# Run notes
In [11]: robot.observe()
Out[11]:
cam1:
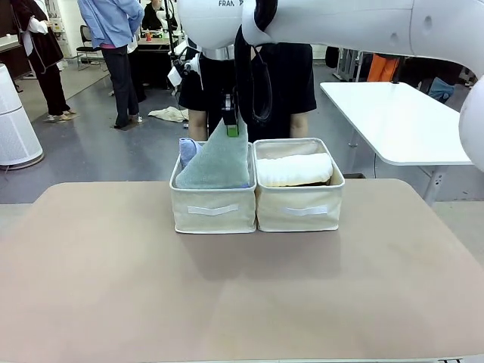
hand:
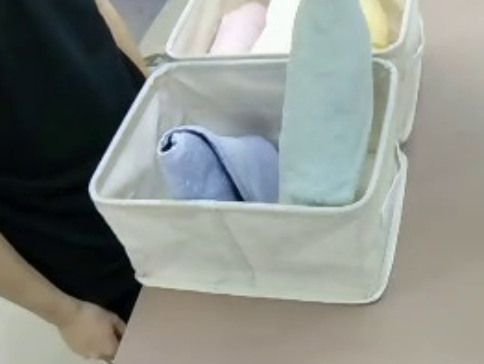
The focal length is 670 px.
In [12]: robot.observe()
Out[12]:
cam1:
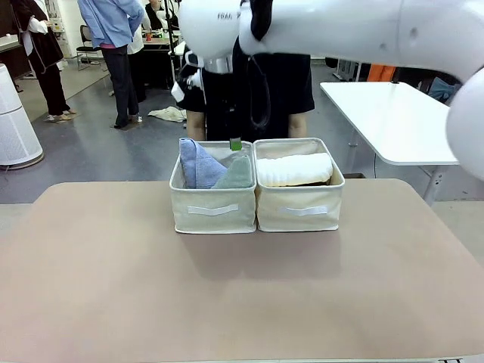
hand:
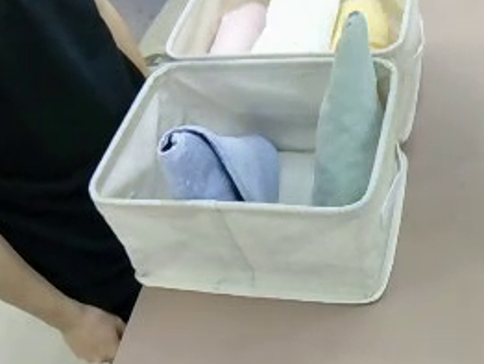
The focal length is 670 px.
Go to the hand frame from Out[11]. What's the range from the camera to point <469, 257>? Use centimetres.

That's 32.9 centimeters.

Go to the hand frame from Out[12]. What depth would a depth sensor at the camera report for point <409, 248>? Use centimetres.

It's 34.2 centimeters away.

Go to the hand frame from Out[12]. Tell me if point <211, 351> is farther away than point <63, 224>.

No.

